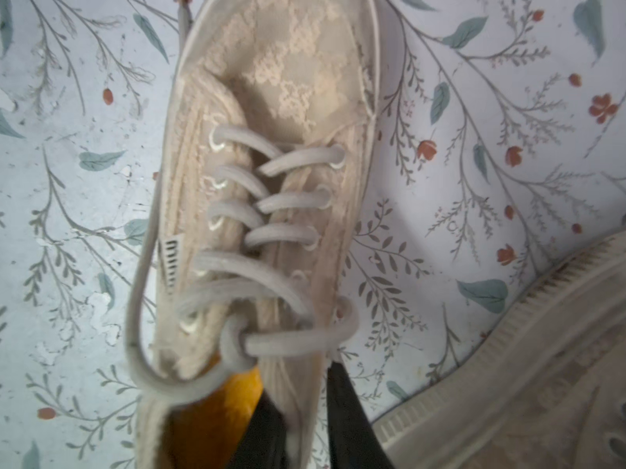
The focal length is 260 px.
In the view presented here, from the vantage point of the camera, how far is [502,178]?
0.160m

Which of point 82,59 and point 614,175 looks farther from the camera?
point 614,175

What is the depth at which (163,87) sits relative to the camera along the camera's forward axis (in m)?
0.146

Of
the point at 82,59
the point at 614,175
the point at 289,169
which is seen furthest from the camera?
the point at 614,175

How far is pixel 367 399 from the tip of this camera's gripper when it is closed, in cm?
9.1

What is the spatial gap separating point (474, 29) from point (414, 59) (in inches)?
1.55

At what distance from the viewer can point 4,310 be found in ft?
0.493

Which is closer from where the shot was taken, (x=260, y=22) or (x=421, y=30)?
(x=260, y=22)

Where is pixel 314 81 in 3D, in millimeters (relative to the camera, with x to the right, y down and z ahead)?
(1, -59, 107)

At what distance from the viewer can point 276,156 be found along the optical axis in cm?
9.5

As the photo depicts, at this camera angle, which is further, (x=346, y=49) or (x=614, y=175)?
(x=614, y=175)

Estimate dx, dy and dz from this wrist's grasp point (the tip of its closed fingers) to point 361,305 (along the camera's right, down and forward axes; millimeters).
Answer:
(31, -9, 65)

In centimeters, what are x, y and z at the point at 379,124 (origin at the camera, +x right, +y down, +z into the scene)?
(3.9, -6.1, 15.4)

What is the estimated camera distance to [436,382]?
0.167m

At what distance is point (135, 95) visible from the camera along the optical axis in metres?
0.145

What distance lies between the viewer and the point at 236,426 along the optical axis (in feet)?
0.264

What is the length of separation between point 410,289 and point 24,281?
0.228 metres

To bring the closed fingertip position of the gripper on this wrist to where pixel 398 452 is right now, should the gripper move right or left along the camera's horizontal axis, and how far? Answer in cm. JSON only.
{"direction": "right", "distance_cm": 4.7}

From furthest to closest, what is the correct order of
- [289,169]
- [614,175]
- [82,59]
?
[614,175] → [82,59] → [289,169]

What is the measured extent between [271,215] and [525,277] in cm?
16.8

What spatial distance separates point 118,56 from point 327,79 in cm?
12.6

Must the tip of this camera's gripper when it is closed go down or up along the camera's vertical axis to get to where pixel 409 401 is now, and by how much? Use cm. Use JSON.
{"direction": "down", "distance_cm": 4.7}

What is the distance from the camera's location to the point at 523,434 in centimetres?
11.7

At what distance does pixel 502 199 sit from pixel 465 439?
124 millimetres

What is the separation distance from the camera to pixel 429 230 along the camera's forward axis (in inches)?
6.31

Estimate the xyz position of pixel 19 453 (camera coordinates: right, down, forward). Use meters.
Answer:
(-0.177, 0.123, 0.157)

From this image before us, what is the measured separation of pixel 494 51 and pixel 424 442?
209 millimetres
